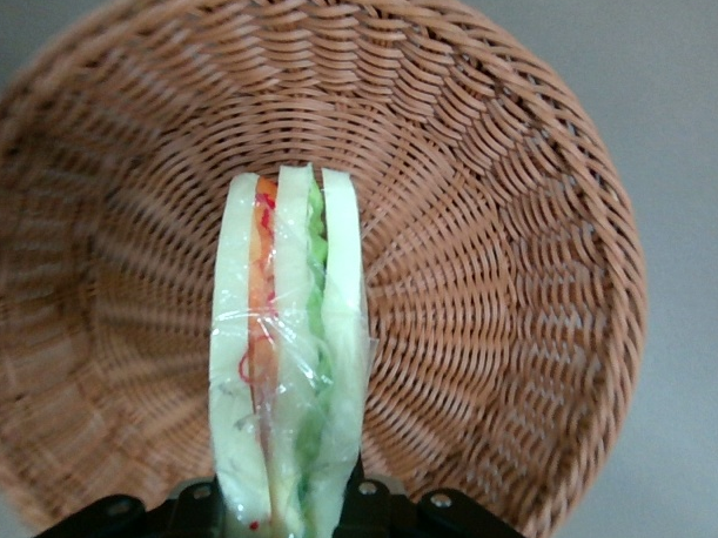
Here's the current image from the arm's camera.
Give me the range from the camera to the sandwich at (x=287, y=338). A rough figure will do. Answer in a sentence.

The scene depth at the sandwich at (x=287, y=338) is 13 centimetres.

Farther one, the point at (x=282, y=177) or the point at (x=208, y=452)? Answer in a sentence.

Between the point at (x=282, y=177) and the point at (x=208, y=452), the more distant from the lens is the point at (x=208, y=452).

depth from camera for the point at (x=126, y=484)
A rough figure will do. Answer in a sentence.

The estimated depth of the point at (x=126, y=484) from the camera is 23 centimetres.

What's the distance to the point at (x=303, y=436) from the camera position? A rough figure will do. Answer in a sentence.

The distance between the lens and the point at (x=303, y=436) is 12 centimetres.

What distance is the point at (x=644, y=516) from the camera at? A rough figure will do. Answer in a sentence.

Measured from the camera, the point at (x=644, y=516) is 27 centimetres away.

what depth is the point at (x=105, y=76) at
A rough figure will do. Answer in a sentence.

The depth of the point at (x=105, y=76) is 18 centimetres.

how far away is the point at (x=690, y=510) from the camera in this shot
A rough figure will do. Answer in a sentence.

The distance between the lens and the point at (x=690, y=510) is 27 centimetres.

